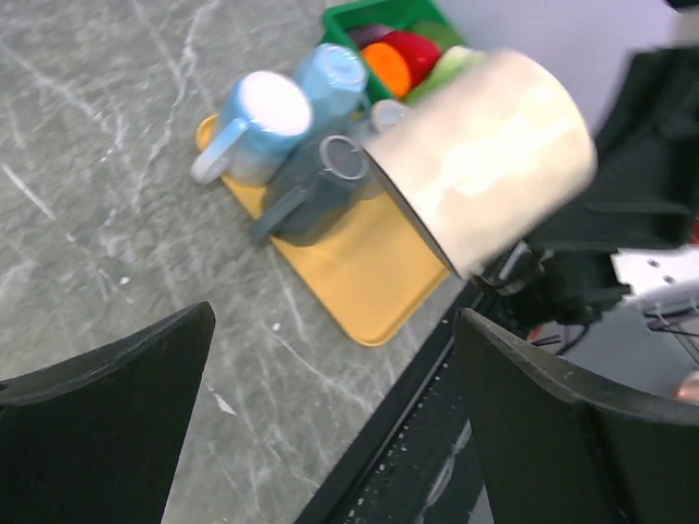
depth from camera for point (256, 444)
It's about 14.8 inches away.

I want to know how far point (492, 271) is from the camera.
Estimated at 23.9 inches.

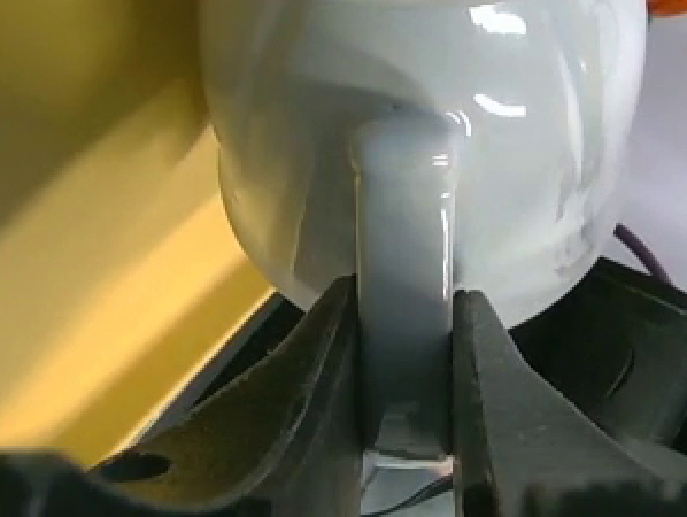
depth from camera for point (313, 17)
It's about 4.9 inches away.

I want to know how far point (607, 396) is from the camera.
Estimated at 13.6 inches.

